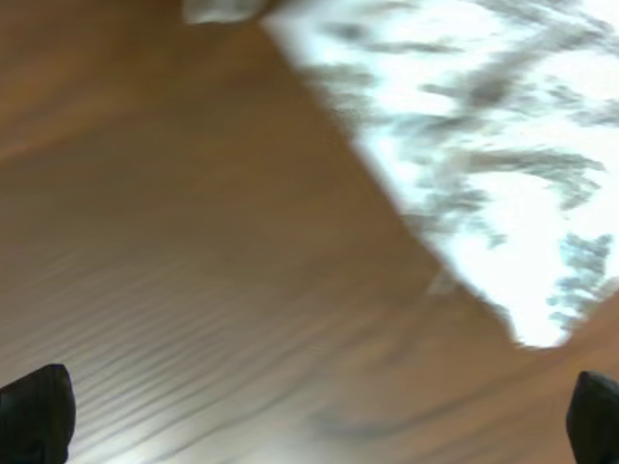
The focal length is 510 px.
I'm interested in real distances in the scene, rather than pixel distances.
1. How far is it from pixel [172, 429] over to pixel [554, 118]?
Approximately 266 mm
2. What is the distance between the camera and pixel [306, 258]?
Approximately 261 mm
3. How long would a straight line from pixel [525, 196] to pixel [197, 129] be?
Approximately 182 mm
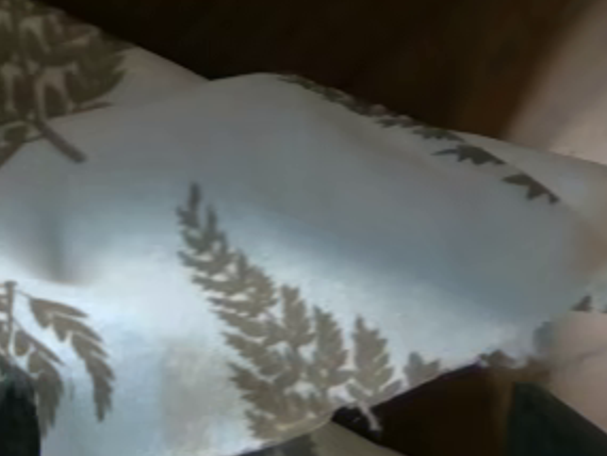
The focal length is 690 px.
4. How far is it from pixel [361, 33] over to pixel [135, 256]?
Approximately 62 mm
5. What is the distance between the camera and pixel [28, 444]?
Approximately 93 mm
6. How long would a straight line from pixel [422, 448] to pixel [186, 9] be?
Approximately 128 mm
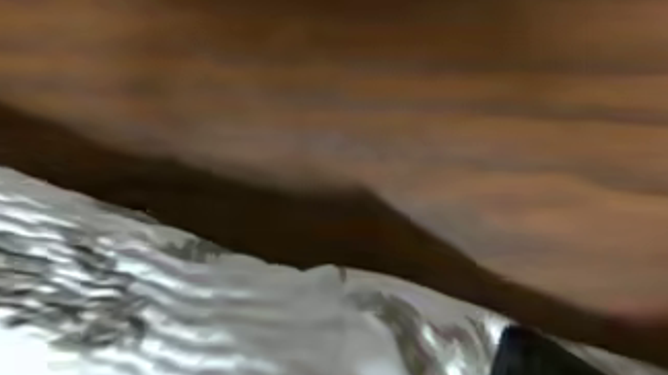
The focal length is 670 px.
7. How far is it from pixel [147, 151] over to pixel [15, 285]?
Approximately 45 mm
8. What is the distance between the camera and pixel [15, 285]?
Approximately 146 mm
9. How long would a straight line from pixel [489, 163] to pixel [209, 93] be?
Approximately 71 mm
